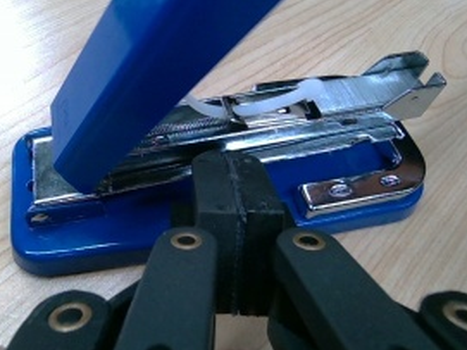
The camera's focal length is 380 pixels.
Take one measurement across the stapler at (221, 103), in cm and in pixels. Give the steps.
True size: about 12.5 cm
Endpoints: (28, 133), (420, 73)
Apparent size = sqrt((420 - 28)^2 + (133 - 73)^2) = 397 px
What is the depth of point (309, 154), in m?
0.114
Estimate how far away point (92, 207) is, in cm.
10.5
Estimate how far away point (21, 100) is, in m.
0.147
